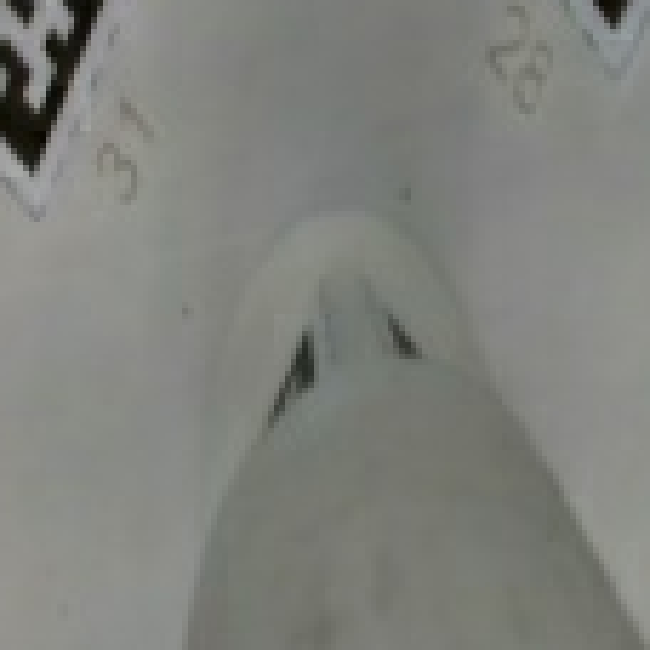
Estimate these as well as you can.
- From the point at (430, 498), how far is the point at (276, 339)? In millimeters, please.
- Just about 75 millimeters.
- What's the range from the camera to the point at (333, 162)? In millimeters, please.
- Its depth is about 138 millimeters.
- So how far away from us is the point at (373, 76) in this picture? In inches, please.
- The camera is 5.4 inches from the point at (373, 76).
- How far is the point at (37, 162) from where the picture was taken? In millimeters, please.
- Around 135 millimeters.
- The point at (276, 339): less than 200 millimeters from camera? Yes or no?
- Yes
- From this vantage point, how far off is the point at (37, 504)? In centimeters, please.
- Its depth is about 14.1 centimeters.
